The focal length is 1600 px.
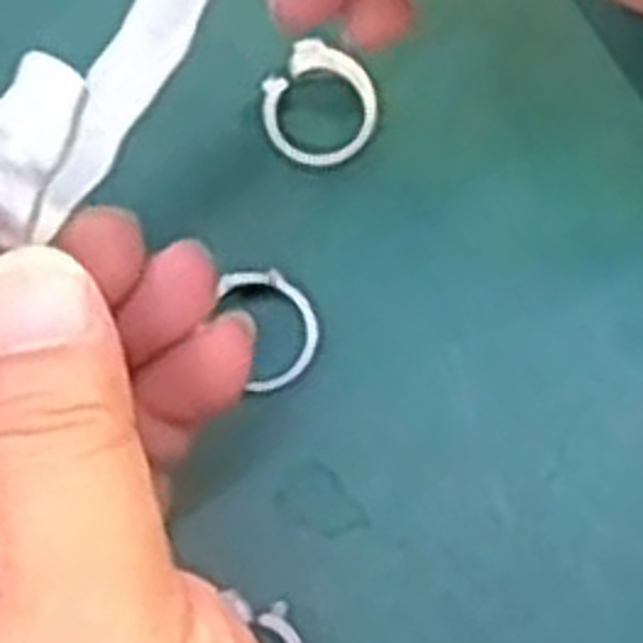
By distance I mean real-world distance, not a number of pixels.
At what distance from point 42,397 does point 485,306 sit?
0.110 metres

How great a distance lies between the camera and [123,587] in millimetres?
210

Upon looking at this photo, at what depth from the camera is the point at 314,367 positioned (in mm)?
304

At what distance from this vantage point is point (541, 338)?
0.303 m

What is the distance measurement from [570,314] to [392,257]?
0.119ft

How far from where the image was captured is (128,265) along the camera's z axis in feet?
0.827

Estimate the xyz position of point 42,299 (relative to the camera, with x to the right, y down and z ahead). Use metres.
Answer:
(-0.038, -0.003, 0.226)

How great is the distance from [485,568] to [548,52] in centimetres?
10.5

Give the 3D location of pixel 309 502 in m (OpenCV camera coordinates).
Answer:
(-0.002, 0.034, 0.298)

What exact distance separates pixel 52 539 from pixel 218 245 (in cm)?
11.0

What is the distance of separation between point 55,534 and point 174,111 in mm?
128

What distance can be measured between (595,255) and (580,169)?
0.018 meters

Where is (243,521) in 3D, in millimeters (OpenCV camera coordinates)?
(-14, 37, 297)

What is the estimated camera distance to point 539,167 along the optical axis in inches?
12.32

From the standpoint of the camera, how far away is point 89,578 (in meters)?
0.209

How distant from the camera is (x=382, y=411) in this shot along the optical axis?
30.2cm

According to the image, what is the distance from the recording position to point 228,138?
0.317m

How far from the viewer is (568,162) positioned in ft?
1.026

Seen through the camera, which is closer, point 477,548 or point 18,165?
point 18,165
